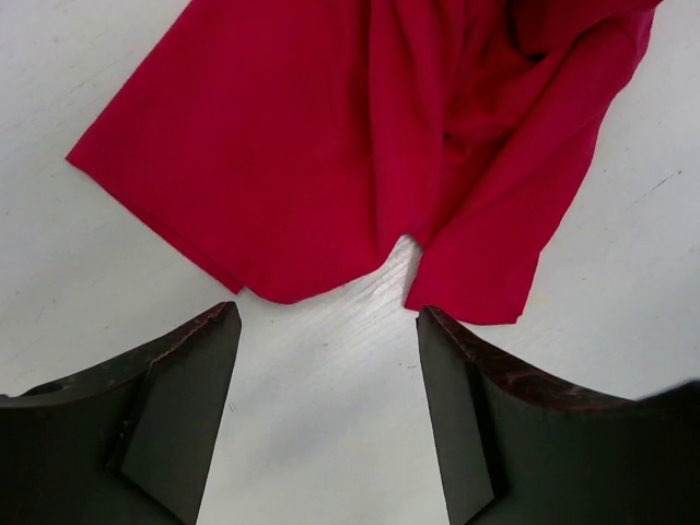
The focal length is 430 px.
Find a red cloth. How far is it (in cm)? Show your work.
Position in the image: (288, 136)
Edges: (71, 161), (588, 161)
Span in pixels = 588 − 71 = 517 px
Real span ≈ 28.0 cm
Depth = focal length × real span ÷ span in pixels = 430 × 28.0 ÷ 517 = 23.3 cm
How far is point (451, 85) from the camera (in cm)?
22.3
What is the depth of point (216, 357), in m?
0.127
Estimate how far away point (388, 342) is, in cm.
26.0
